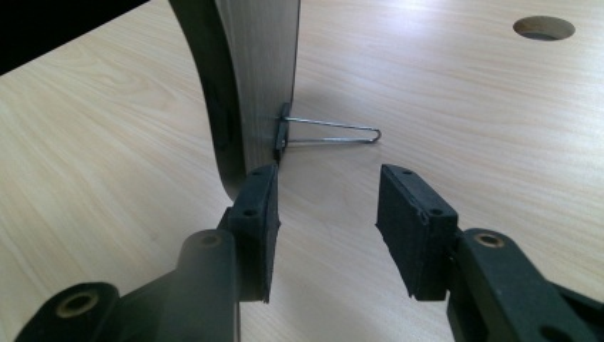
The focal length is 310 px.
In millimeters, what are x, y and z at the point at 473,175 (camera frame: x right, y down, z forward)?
(113, 4, 203)

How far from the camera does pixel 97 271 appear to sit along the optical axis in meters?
0.198

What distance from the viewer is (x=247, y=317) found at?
6.54 inches

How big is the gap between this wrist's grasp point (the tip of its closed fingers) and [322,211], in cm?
9.2

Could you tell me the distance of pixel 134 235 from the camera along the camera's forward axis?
0.212 meters

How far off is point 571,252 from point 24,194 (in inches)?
15.16

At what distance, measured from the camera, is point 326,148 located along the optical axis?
0.780ft

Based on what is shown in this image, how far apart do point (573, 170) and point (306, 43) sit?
263 millimetres

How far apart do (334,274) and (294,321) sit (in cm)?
3.3

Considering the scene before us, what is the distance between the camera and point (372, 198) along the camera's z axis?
0.203 metres

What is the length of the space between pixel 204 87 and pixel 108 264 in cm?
16.0

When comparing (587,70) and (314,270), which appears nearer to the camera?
(314,270)

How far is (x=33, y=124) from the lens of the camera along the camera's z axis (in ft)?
1.055

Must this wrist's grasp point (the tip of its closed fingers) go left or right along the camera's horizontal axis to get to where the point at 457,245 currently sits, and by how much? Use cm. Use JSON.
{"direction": "right", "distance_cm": 2.7}

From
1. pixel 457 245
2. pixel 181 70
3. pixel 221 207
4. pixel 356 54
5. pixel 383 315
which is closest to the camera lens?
pixel 457 245

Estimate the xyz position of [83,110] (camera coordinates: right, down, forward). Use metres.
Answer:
(-0.231, -0.064, 0.326)

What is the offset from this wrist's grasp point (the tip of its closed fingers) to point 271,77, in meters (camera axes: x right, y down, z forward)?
(-0.025, -0.058, 0.058)

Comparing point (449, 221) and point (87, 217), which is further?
point (87, 217)

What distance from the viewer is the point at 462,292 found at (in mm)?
69

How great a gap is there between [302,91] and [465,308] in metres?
0.245

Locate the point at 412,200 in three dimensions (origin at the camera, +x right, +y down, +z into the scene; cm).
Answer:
(2.9, 0.8, 8.1)

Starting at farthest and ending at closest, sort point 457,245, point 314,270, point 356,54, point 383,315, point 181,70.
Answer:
point 181,70 > point 356,54 > point 314,270 > point 383,315 > point 457,245

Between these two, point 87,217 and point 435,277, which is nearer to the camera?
point 435,277

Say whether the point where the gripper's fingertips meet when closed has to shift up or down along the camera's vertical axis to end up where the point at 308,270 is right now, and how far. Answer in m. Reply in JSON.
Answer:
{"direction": "down", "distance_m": 0.051}

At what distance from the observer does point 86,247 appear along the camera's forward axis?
212 mm

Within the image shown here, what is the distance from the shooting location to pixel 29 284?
0.200 m
